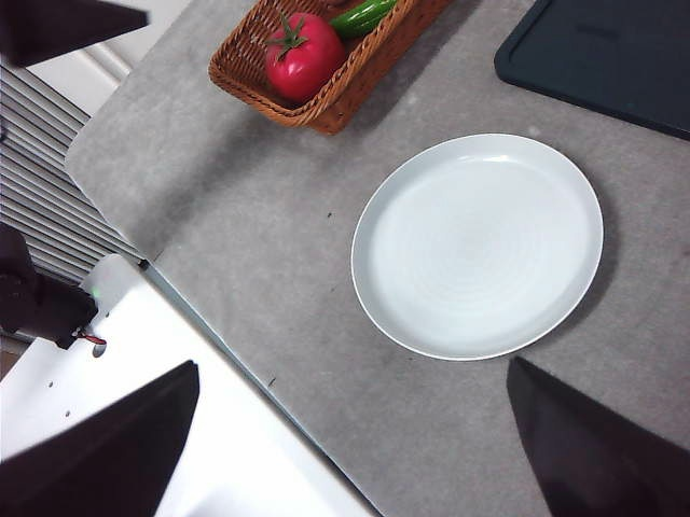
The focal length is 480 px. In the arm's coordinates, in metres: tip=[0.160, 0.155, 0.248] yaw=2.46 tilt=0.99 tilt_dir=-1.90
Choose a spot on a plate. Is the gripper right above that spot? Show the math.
Plate: pixel (478, 241)
Where the gripper would land: (523, 476)
Gap right in the picture ≈ -0.004 m
Gap up in the picture ≈ 0.164 m
Picture right, in the arm's axes = (cos(yaw), sin(yaw)) = (cos(2.46), sin(2.46)) = (-0.777, 0.630)
Picture up, in the arm's axes = (-sin(yaw), cos(yaw)) = (-0.630, -0.777)
Move = gap right × picture right + gap up × picture up = -0.004 × (-0.777, 0.630) + 0.164 × (-0.630, -0.777) = (-0.100, -0.130) m
Goal = tip + move = (0.160, 0.155) + (-0.100, -0.130) = (0.060, 0.025) m
Length of the move = √((-0.100)² + (-0.130)²) = 0.164 m
Lined up (within 0.02 m)? 0.164 ≥ 0.02, so no
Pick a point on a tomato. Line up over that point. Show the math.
Tomato: pixel (305, 53)
Where the gripper would land: (523, 476)
Gap right in the picture ≈ -0.127 m
Gap up in the picture ≈ 0.369 m
Picture right, in the arm's axes = (cos(yaw), sin(yaw)) = (cos(2.46), sin(2.46)) = (-0.777, 0.630)
Picture up, in the arm's axes = (-sin(yaw), cos(yaw)) = (-0.630, -0.777)
Move = gap right × picture right + gap up × picture up = -0.127 × (-0.777, 0.630) + 0.369 × (-0.630, -0.777) = (-0.134, -0.367) m
Goal = tip + move = (0.160, 0.155) + (-0.134, -0.367) = (0.026, -0.212) m
Length of the move = √((-0.134)² + (-0.367)²) = 0.391 m
Lined up before moving (within 0.02 m)? 0.391 ≥ 0.02, so no
